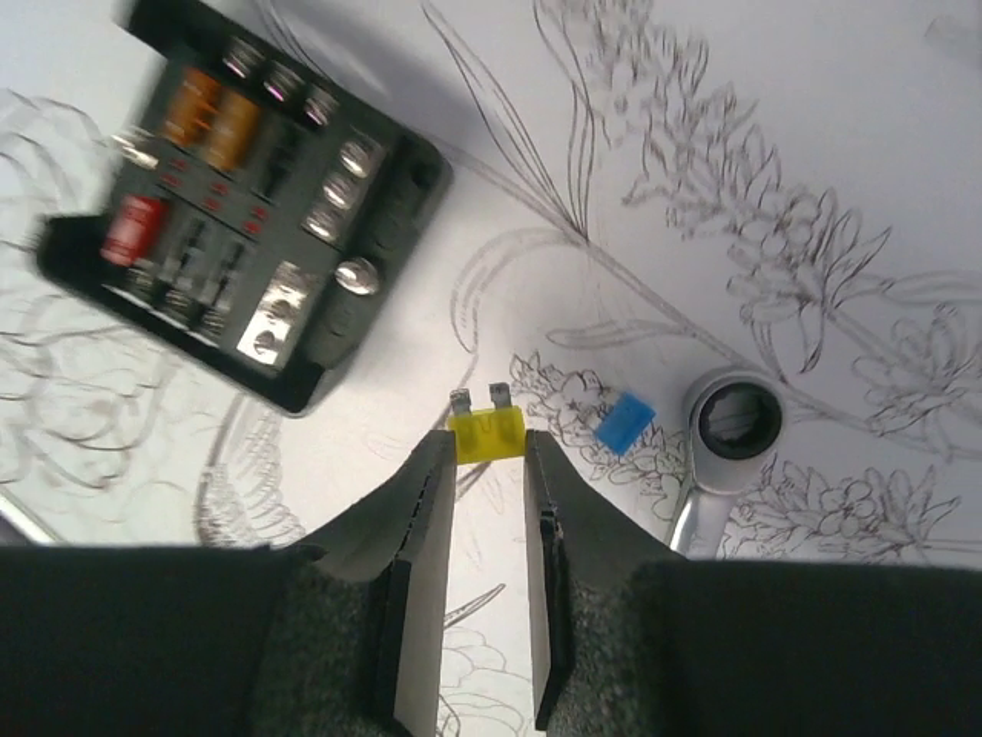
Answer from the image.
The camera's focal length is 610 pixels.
Actual length of the loose blue fuse @ x=623, y=421, please. Measure in inches. Return JSON.

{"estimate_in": 0.8}

Teleop here, how wide is the loose blue fuse @ x=623, y=421 so I can set the jaws (inches)? Return JSON.

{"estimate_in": 0.5}

camera to the loose blue fuse @ x=623, y=421 distance pls
Measure in inches. Return JSON.

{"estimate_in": 7.8}

which of the silver wrench and the small yellow fuse @ x=490, y=436 does the camera see from farther away
Return JSON.

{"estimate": "silver wrench"}

